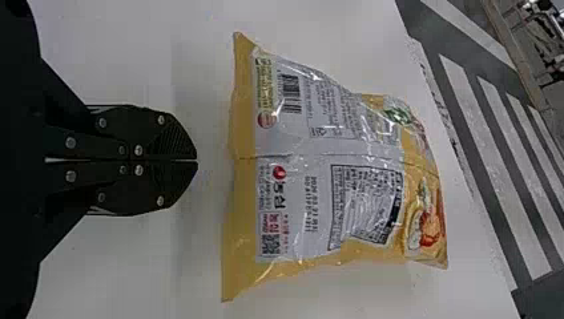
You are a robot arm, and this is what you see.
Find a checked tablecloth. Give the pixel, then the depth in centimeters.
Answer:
not found
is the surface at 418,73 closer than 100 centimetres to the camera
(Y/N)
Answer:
Y
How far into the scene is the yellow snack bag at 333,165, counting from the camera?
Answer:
19.4 centimetres
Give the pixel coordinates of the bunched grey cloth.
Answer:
not in this picture
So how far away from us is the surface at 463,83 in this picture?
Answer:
313.7 centimetres
